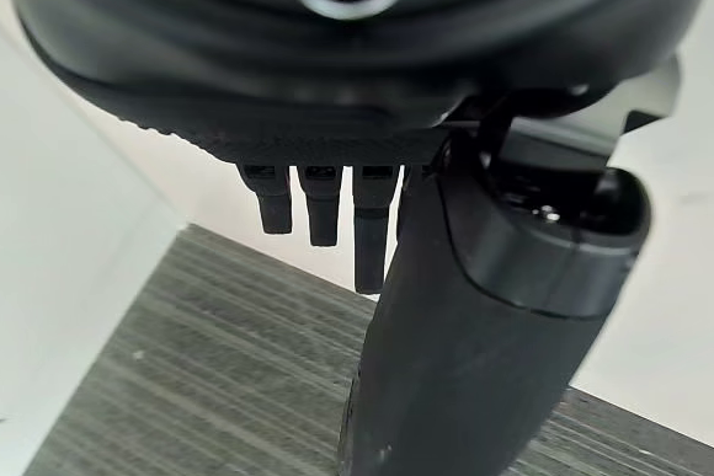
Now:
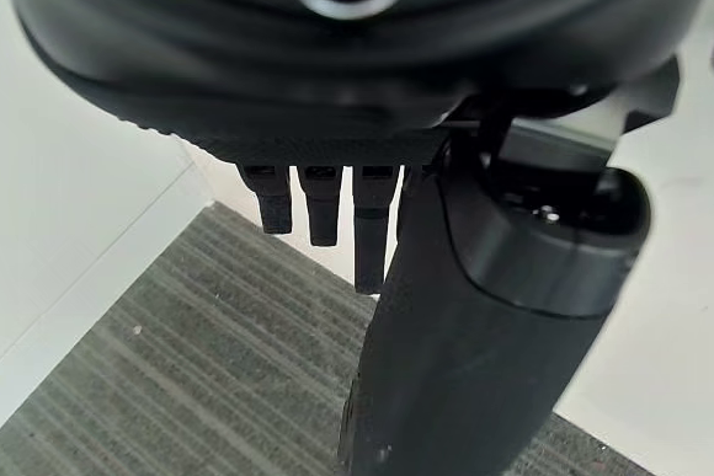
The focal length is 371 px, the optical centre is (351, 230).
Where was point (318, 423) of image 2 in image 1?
[320, 410]
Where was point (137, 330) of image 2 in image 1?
[138, 355]
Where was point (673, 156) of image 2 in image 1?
hidden
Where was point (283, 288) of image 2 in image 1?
[268, 294]
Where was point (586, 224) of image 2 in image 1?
on the gripper
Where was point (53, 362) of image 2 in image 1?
[64, 398]
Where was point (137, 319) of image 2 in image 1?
[136, 344]
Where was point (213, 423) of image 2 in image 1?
[225, 426]
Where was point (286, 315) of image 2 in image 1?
[275, 319]
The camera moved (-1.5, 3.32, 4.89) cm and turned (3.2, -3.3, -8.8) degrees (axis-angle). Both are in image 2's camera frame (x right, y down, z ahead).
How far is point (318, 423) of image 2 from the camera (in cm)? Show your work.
Same point in image 1: (320, 410)
Lens distortion: small
With the camera's turn undone = (320, 410) rotated by (-3.2, 3.3, 8.8) degrees = (311, 430)
Parallax in x = 311 − 318 = -7 px, too small to triangulate
Depth by eye ≈ 50.0 cm
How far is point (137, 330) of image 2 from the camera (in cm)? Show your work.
Same point in image 1: (138, 355)
Lens distortion: small
With the camera's turn undone = (138, 355) rotated by (-3.2, 3.3, 8.8) degrees = (144, 342)
Parallax in y = 342 − 330 = 12 px
Pixels from centre = 342 − 230 = 112 px
Depth = (focal length × move down − pixels from centre × move ahead) ÷ parallax = (371 × 3.32 − 112 × 4.89) ÷ 12 = (1231.72 − 547.68) ÷ 12 = 684.04 ÷ 12 = 57.0 cm
